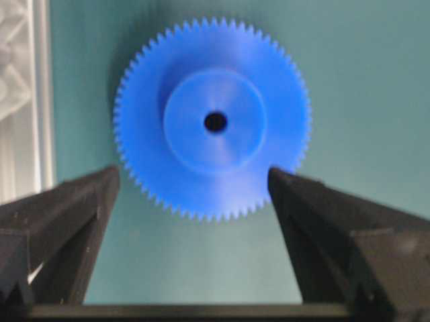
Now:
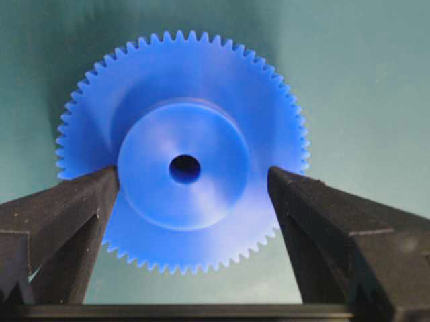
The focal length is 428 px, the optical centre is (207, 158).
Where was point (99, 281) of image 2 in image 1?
[130, 222]
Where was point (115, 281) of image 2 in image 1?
[143, 223]
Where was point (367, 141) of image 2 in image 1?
[353, 123]
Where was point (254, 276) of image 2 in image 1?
[258, 229]
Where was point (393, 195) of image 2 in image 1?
[373, 169]
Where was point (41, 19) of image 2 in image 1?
[107, 12]
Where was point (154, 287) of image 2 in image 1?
[175, 231]
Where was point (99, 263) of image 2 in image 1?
[131, 207]
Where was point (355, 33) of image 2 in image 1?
[344, 40]
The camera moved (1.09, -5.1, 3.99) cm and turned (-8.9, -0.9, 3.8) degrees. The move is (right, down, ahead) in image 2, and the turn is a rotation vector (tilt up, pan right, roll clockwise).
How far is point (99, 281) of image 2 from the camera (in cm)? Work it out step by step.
Same point in image 1: (130, 222)
Lens distortion: small
Corrected for the turn = (130, 222) rotated by (8.9, 0.9, -3.8) degrees = (140, 160)
Disparity in y = 160 - 281 = -121 px
Pixels from centre = 160 - 158 = 2 px
Depth = (focal length * move down - pixels from centre * move ahead) / disparity = (428 * (-5.1) - 2 * 3.99) / (-121) = (-2182.8 - 7.98) / (-121) = -2190.78 / (-121) = 18.1 cm
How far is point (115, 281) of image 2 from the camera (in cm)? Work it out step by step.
Same point in image 1: (143, 223)
Lens distortion: small
Corrected for the turn = (143, 223) rotated by (8.9, 0.9, -3.8) degrees = (153, 160)
Disparity in y = 160 - 281 = -121 px
Pixels from centre = 160 - 158 = 2 px
Depth = (focal length * move down - pixels from centre * move ahead) / disparity = (428 * (-5.1) - 2 * 3.99) / (-121) = (-2182.8 - 7.98) / (-121) = -2190.78 / (-121) = 18.1 cm
